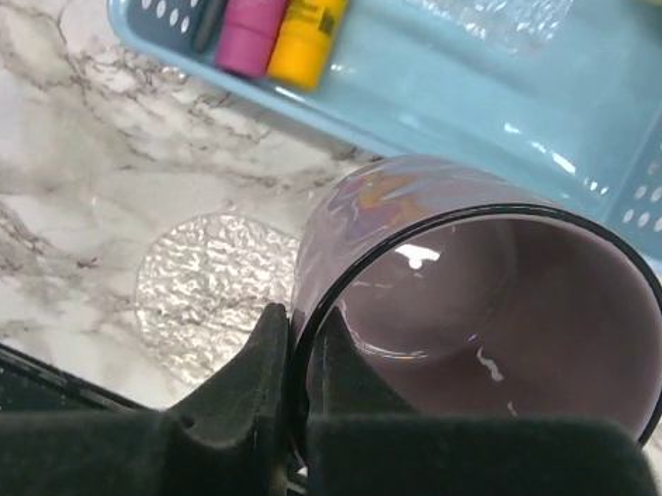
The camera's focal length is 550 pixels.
(1) Give me the range from the camera to the point at <635, 359>. Answer in m.
Solution: about 0.131 m
(2) From the camera's point of view, is the point at <509, 291> more than 0.27 m away?
Solution: no
(3) I want to know how far the point at <35, 340> is from the point at <509, 291>. Answer in m.
Solution: about 0.318 m
(4) Depth estimate for the point at <501, 350>, please. Answer in m.
Solution: about 0.176 m
(5) please estimate depth for the point at <180, 163>
Answer in m.
Solution: about 0.340 m
(6) Please report the distance between the lens and the point at <35, 340>. Answer in m.
Solution: about 0.365 m
(7) Judging from the image, how far is the point at <180, 163> from the point at <2, 278>? Answer in m.
Solution: about 0.145 m
